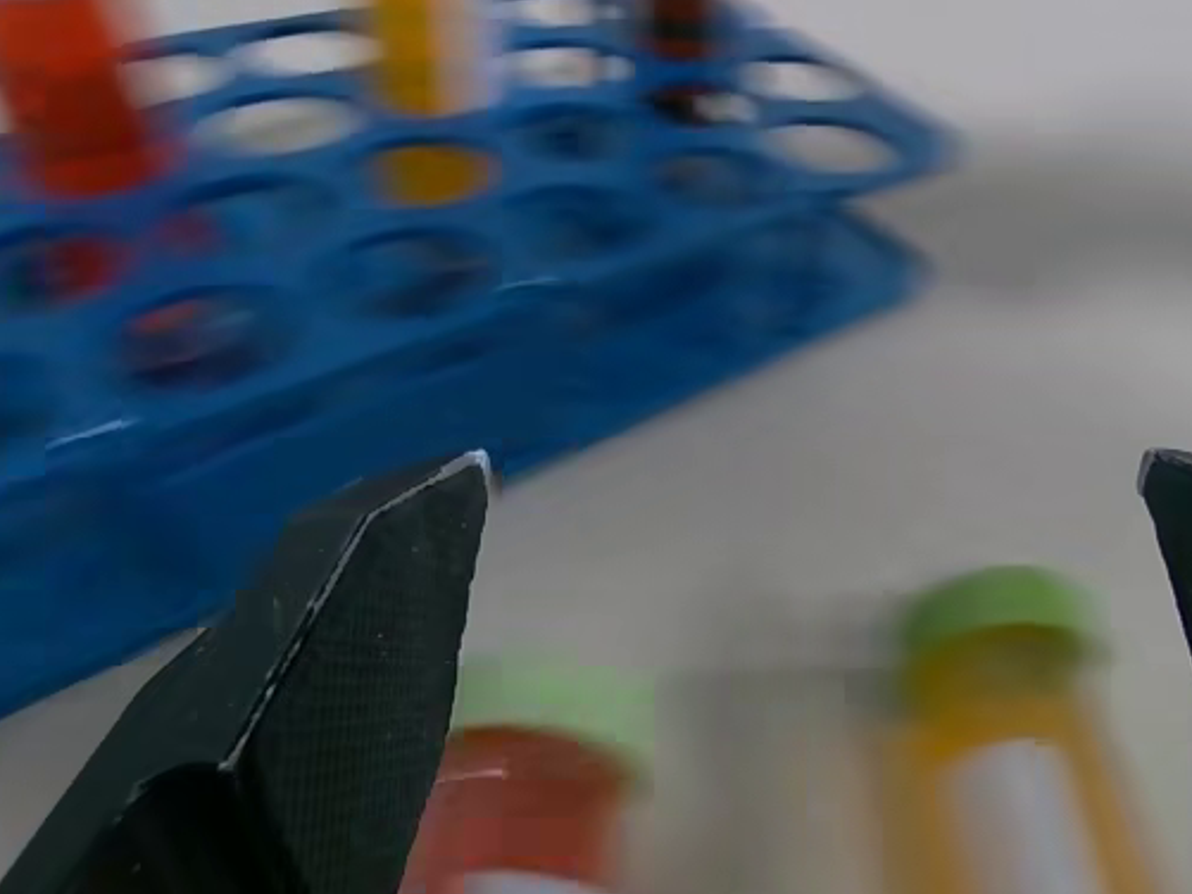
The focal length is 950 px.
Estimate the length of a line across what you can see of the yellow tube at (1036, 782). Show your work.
Physical size ≈ 3.2 cm
Endpoints: (904, 821), (1110, 761)
Apparent size = √((1110 - 904)² + (821 - 761)²) = 215 px
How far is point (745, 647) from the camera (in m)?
0.163
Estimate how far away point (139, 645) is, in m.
0.154
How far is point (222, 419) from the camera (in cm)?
14.3
